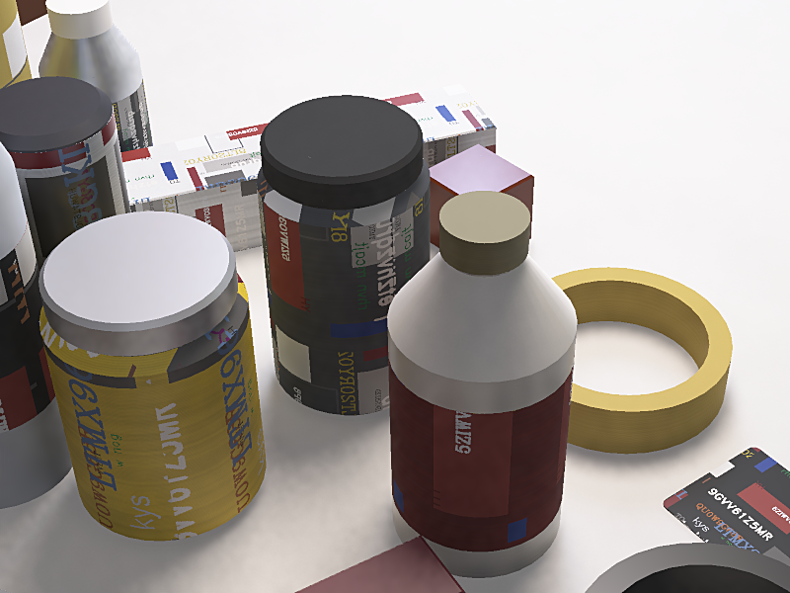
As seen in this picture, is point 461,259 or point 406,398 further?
point 406,398

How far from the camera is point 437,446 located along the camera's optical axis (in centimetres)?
46.9

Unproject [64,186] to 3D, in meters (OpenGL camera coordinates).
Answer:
(-0.127, 0.042, -0.516)

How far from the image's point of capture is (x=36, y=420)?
0.52 meters

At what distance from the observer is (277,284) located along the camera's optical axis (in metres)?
0.54

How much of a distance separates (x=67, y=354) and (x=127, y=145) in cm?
22.6

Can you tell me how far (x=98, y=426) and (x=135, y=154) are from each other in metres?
0.22

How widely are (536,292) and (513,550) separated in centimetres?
10.8

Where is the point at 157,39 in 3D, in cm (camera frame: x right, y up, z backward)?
(-14.9, 16.2, -84.6)

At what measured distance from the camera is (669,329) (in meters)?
0.61

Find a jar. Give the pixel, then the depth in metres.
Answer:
(154, 374), 0.464 metres

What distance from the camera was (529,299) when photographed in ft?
1.47

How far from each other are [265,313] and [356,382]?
91mm

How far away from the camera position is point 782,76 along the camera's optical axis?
0.80 metres

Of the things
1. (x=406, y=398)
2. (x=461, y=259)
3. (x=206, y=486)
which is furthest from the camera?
(x=206, y=486)

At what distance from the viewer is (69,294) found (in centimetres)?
46.7

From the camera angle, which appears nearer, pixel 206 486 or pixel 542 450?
pixel 542 450

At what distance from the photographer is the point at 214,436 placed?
494mm
